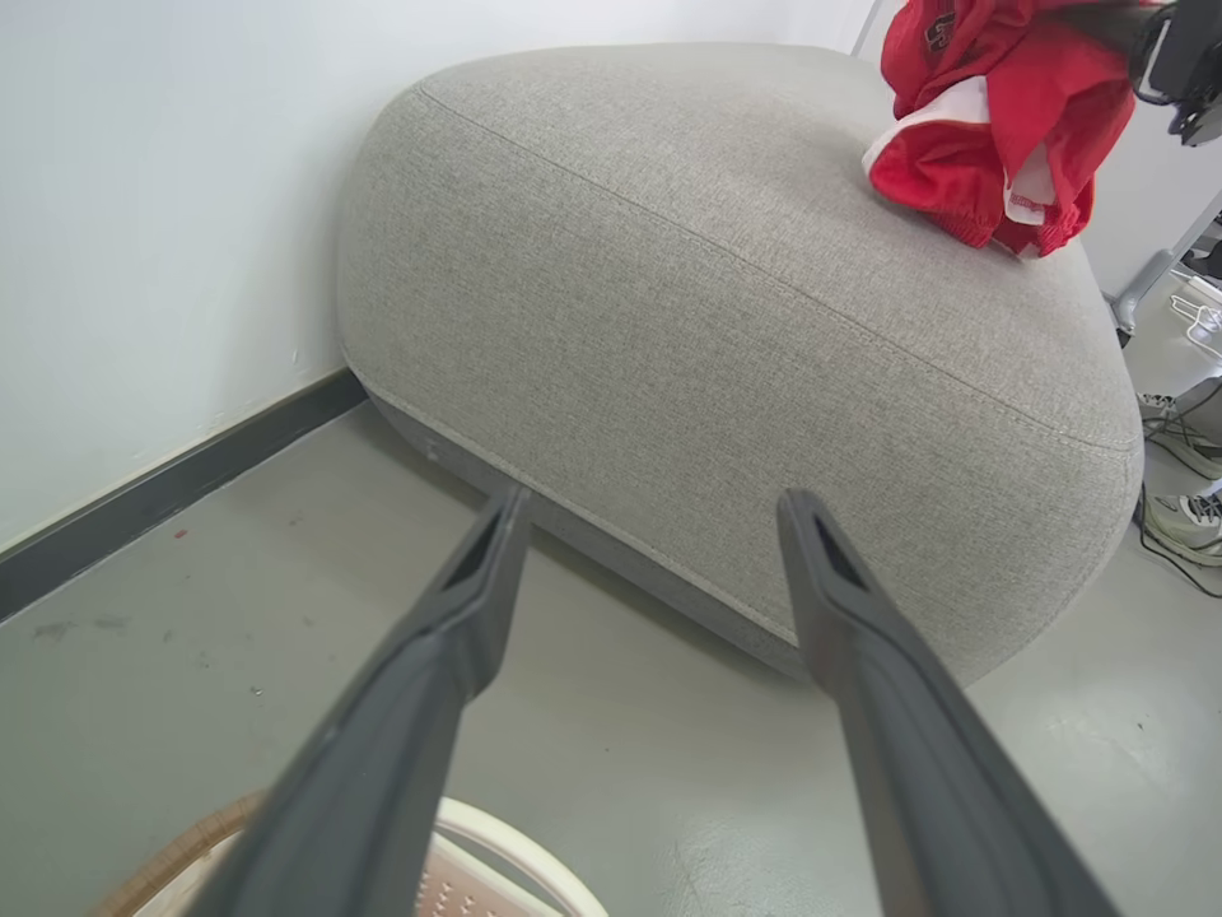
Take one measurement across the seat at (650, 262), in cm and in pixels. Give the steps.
Physical size ≈ 52.0 cm
Endpoints: (389, 105), (1117, 543)
Size in the image = sqrt((1117 - 389)^2 + (543 - 105)^2) = 850 px
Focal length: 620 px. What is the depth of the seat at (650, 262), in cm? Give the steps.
Depth = focal length * physical size / size in the image = 620 * 52.0 / 850 = 37.9 cm
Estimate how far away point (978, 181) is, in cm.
36.0
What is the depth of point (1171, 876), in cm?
54.8
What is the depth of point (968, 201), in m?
0.37
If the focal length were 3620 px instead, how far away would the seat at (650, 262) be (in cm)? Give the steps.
Depth = focal length * physical size / size in the image = 3620 * 52.0 / 850 = 221.5 cm
